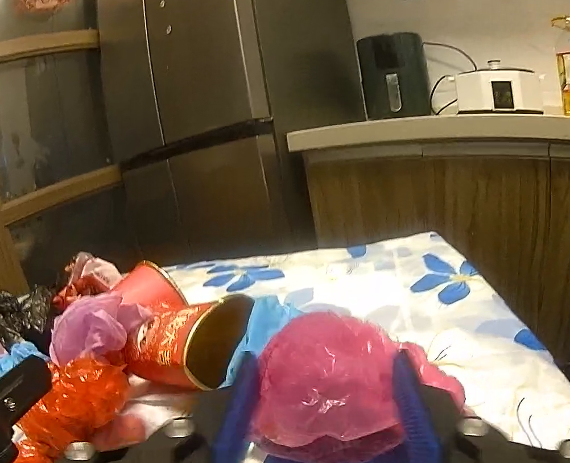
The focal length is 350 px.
Say whether the pink plastic bag @ (327,388) is located less than 20 centimeters from the camera that shot this.
(A) Yes (B) No
Answer: (A) Yes
Estimate the true distance between the pink plastic bag @ (327,388) and the air fryer @ (393,74).
(A) 218.5 centimeters (B) 441.7 centimeters (C) 108.1 centimeters
Answer: (C) 108.1 centimeters
Measure how far the fridge @ (213,74) and the spot at pixel (438,228) are from each other.
(A) 48.7 centimeters (B) 34.7 centimeters (C) 68.3 centimeters
Answer: (C) 68.3 centimeters
What's the distance between the kitchen counter @ (470,133) and the red bag @ (71,409)?
(A) 165.5 centimeters (B) 77.7 centimeters
Answer: (B) 77.7 centimeters
What's the camera depth reading for the cooker @ (495,92)?
(A) 77.5 centimeters (B) 38.0 centimeters (C) 157.8 centimeters
Answer: (A) 77.5 centimeters
I'd like the distance from the camera to the air fryer @ (393,74).
(A) 516.4 centimeters (B) 98.2 centimeters (C) 170.7 centimeters (D) 296.9 centimeters
Answer: (B) 98.2 centimeters
In this picture, how far from the camera is the spot at pixel (333,451)?
(A) 7.1 centimeters (B) 11.2 centimeters
Answer: (B) 11.2 centimeters
The red bag @ (71,409) vs the kitchen counter @ (470,133): is the first one farther from the camera?
(A) No (B) Yes
Answer: (A) No
